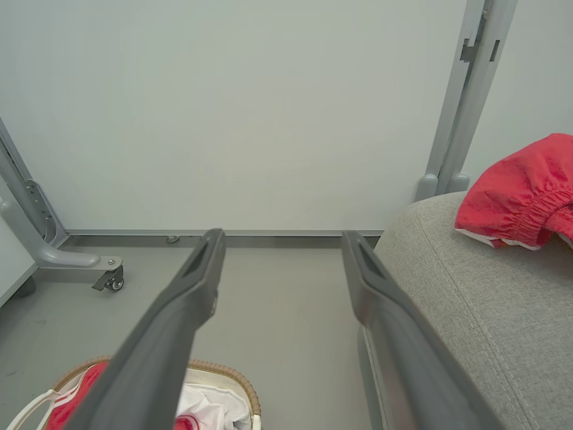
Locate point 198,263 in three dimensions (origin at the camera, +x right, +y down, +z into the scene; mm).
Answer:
(-28, 16, 92)

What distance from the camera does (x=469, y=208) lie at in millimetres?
311

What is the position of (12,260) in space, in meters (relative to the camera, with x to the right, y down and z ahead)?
(-0.626, 0.105, 0.624)

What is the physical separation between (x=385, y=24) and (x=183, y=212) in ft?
1.98

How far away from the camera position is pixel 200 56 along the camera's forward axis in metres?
0.55

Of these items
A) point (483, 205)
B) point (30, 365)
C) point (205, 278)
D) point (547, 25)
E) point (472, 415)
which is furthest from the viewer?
point (30, 365)

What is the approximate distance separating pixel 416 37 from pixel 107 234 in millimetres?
879

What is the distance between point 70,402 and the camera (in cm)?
37.3

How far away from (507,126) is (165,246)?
892 millimetres

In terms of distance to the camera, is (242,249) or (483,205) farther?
(242,249)

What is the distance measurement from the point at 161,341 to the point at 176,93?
0.62m

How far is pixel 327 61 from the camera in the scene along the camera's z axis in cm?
55.1

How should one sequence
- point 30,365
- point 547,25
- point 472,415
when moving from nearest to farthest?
point 472,415 → point 547,25 → point 30,365

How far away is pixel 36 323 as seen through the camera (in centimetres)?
64.5

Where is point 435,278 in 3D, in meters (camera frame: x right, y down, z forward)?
(0.156, 0.066, 0.314)

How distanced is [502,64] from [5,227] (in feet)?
3.52

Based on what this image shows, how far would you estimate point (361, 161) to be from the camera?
66.1 centimetres

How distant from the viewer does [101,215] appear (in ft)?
2.52

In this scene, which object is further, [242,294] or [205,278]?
[242,294]

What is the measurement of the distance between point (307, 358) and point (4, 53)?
2.828ft

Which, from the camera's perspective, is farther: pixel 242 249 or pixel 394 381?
pixel 242 249

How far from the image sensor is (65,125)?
2.060ft

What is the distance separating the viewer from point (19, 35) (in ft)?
1.71
